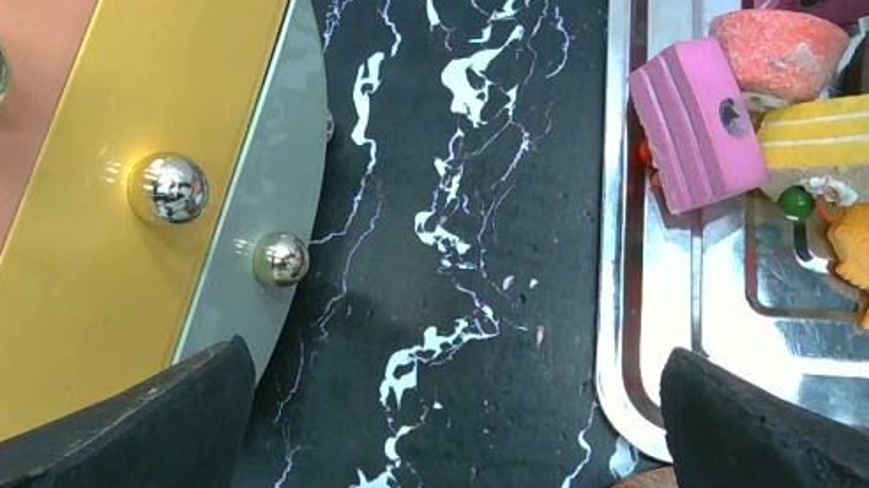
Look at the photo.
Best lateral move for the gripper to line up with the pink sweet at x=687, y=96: right.
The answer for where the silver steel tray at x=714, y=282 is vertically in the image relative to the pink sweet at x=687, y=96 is down.
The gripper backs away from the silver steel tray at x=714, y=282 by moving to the left.
